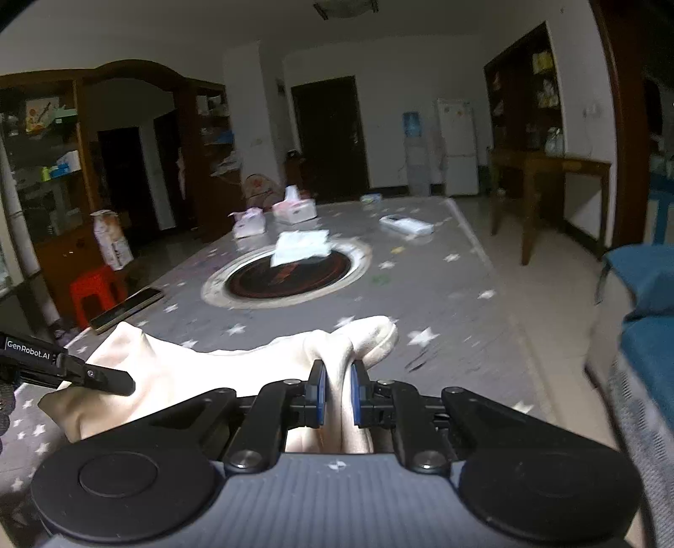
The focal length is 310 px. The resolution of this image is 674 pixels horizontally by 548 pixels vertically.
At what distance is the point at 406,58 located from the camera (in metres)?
3.692

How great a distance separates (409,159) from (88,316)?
14.646ft

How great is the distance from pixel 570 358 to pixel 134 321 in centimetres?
152.9

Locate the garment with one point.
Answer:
[202,371]

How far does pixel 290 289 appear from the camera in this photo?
1.618ft

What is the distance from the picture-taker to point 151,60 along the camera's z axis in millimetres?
2256

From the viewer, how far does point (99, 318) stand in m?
0.476

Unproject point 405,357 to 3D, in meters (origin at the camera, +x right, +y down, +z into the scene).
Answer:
(0.067, 0.065, 0.299)

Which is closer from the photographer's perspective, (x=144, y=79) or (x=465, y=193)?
(x=144, y=79)

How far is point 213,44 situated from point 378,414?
4811mm

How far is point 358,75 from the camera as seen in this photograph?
3.984m

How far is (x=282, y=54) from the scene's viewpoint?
388.8cm

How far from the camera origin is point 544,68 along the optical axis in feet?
6.444

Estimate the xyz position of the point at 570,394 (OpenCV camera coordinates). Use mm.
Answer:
(894, 393, 901)

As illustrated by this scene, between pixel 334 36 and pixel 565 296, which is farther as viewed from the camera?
pixel 334 36

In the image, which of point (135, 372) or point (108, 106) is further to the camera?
point (108, 106)

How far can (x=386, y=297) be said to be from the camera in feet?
1.362

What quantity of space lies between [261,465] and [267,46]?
203.26 inches
